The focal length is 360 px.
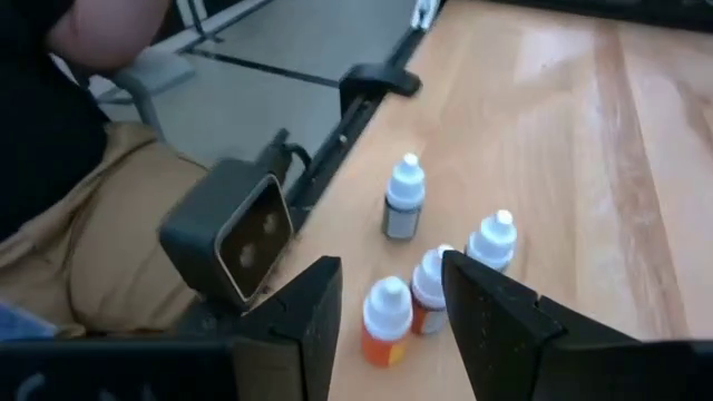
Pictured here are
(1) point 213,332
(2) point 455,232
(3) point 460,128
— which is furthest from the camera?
(3) point 460,128

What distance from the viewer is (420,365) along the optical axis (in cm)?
14.7

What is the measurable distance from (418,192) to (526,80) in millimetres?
205

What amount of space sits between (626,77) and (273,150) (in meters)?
0.316

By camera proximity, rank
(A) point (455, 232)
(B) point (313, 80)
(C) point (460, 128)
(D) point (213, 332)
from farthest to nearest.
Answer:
1. (B) point (313, 80)
2. (C) point (460, 128)
3. (A) point (455, 232)
4. (D) point (213, 332)

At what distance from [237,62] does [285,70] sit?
0.294 metres

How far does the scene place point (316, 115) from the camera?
5.467ft

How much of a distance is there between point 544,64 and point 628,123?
0.095m

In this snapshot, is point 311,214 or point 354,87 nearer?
point 311,214

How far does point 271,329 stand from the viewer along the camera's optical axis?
61mm

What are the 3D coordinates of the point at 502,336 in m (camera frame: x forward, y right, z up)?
(0.071, 0.029, -0.027)

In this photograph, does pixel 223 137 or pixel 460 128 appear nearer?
pixel 460 128

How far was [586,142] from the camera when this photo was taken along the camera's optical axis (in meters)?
0.249

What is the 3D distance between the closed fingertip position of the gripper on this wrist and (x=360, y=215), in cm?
9.2

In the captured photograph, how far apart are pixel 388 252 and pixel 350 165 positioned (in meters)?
0.069

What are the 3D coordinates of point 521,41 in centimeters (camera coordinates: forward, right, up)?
(35.4, 16.1, 15.8)

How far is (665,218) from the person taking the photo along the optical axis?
0.662 feet

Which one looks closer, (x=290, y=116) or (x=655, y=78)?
(x=655, y=78)

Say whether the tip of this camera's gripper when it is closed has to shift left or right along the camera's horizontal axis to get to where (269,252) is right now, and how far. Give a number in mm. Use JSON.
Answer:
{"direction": "left", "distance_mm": 50}

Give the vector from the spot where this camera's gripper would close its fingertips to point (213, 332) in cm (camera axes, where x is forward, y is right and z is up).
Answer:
(4.3, -7.2, -3.7)

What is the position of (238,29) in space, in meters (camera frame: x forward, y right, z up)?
(2.327, -0.777, 1.120)

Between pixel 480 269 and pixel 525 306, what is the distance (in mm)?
22

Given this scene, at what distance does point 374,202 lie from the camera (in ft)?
0.681

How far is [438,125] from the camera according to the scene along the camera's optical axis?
0.847 ft

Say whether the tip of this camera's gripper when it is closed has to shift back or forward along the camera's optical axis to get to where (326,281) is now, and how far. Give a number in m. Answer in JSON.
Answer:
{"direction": "back", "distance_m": 0.027}

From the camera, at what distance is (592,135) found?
25.4cm

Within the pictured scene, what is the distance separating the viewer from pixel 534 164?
232 mm
